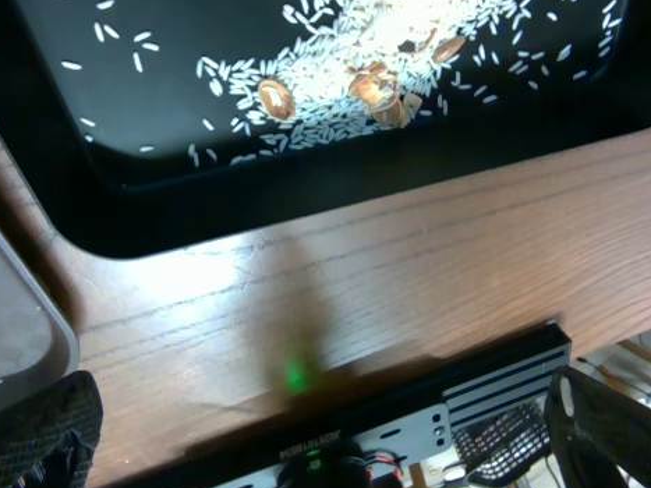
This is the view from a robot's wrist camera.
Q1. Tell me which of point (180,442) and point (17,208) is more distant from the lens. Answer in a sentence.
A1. The more distant is point (180,442).

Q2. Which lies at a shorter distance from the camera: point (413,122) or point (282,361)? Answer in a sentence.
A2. Pretty sure it's point (413,122).

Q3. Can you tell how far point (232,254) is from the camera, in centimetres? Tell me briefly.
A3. Around 23.6cm.

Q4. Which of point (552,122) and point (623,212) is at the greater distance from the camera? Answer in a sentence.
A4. I'd go with point (623,212).

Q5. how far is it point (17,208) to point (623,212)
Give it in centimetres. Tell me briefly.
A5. Roughly 34.4cm in a straight line.

